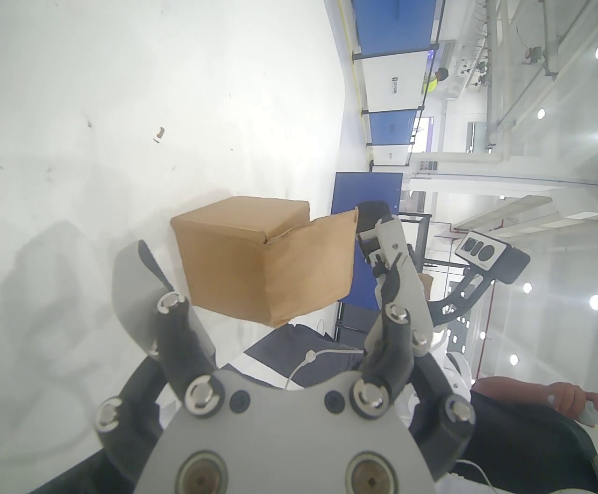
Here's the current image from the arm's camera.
Measured from the camera, is the carton at (243, 267) farther than the point at (356, 261)?
(A) Yes (B) No
B
Find the depth of the point at (91, 355).
(A) 0.195 meters (B) 0.123 meters
B
What is the depth value of the point at (112, 250)?
(A) 0.285 meters (B) 0.192 meters (C) 0.129 meters
C
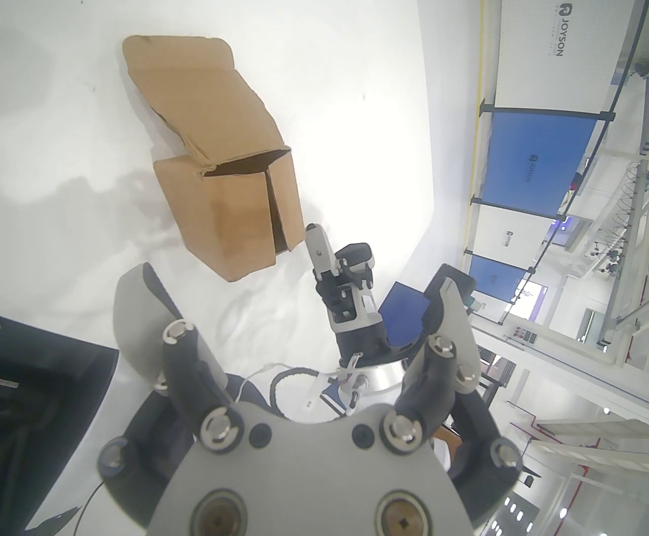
Measured from the camera, is the point at (561, 113) farther than the point at (236, 309)?
(A) Yes (B) No
A
Find the depth of the point at (475, 475).
(A) 0.062 meters (B) 0.030 meters
A
What is the depth value of the point at (376, 348)?
(A) 0.250 meters (B) 0.117 meters (C) 0.171 meters
A
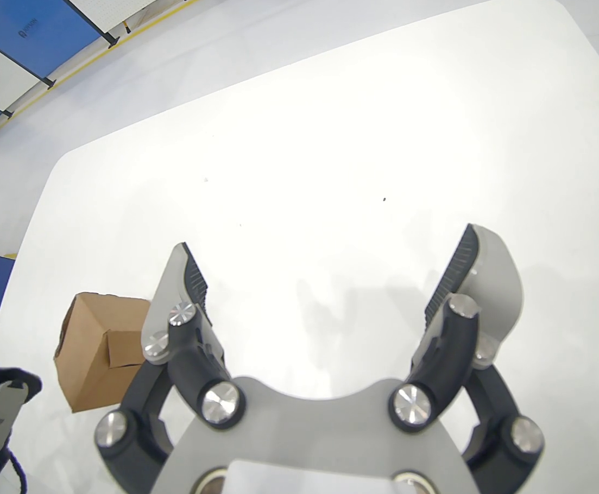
Measured from the camera, is the point at (65, 45) farther than the point at (287, 135)?
(A) No (B) Yes
B
Find the depth of the point at (111, 195).
(A) 0.221 meters (B) 0.981 meters (C) 2.069 meters (D) 0.465 meters
D
What is the depth value of the point at (514, 155)?
(A) 0.216 meters (B) 0.095 meters (C) 0.143 meters
A
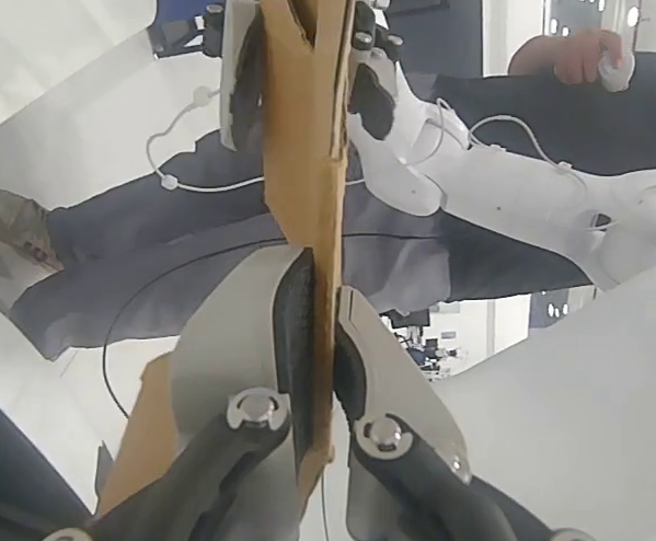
Measured from the camera, is the point at (459, 475) farther than the point at (147, 200)?
(A) No (B) Yes
A
Find the depth of the point at (654, 540).
(A) 0.129 meters (B) 0.189 meters (C) 0.277 meters
C
What is the depth value of the point at (146, 519)?
(A) 0.147 meters (B) 0.071 meters
B
